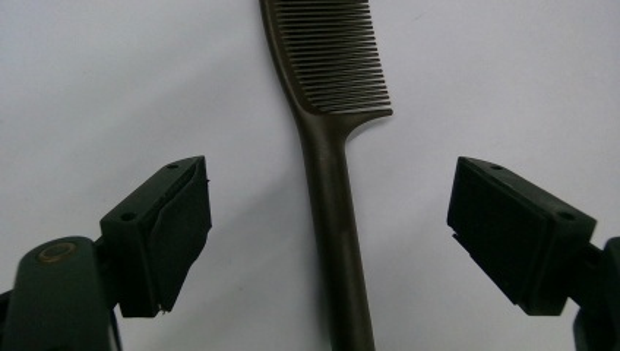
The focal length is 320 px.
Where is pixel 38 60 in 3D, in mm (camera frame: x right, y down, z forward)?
(-116, -49, 135)

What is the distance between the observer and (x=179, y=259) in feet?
0.262

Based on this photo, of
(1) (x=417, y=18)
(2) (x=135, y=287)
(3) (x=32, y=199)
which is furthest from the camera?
(1) (x=417, y=18)

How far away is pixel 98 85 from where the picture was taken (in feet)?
0.452

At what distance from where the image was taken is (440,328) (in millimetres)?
158

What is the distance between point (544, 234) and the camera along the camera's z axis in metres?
0.069

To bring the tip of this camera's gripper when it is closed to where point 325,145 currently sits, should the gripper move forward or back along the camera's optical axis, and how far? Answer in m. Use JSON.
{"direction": "forward", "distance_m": 0.027}

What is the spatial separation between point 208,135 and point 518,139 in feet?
0.510

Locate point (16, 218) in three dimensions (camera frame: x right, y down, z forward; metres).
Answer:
(-0.124, 0.018, 0.133)

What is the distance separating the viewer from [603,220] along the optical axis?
0.170 m

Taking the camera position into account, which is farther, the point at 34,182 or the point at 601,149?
the point at 601,149

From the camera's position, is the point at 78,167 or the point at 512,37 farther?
the point at 512,37

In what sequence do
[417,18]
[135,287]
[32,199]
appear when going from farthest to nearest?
[417,18] > [32,199] > [135,287]

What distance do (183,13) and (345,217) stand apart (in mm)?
117

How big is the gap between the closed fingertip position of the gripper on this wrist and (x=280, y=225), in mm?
48

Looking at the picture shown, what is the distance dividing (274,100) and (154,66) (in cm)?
5.5

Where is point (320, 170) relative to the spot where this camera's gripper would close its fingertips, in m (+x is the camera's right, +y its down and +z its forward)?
(-0.005, -0.004, 0.026)

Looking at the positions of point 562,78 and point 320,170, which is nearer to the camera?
point 320,170

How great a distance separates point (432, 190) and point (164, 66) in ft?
0.455

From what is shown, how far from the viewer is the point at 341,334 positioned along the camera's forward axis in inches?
5.36

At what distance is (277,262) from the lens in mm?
148

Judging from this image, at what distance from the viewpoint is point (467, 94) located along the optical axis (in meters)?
0.160

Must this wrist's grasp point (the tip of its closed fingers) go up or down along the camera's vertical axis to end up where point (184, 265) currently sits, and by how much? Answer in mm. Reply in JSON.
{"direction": "down", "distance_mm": 22}

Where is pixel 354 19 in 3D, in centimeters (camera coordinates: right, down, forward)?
(2.1, -7.5, 15.1)

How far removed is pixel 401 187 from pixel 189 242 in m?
0.105

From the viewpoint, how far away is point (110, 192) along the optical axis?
138 millimetres

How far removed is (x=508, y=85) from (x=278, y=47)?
0.391 feet
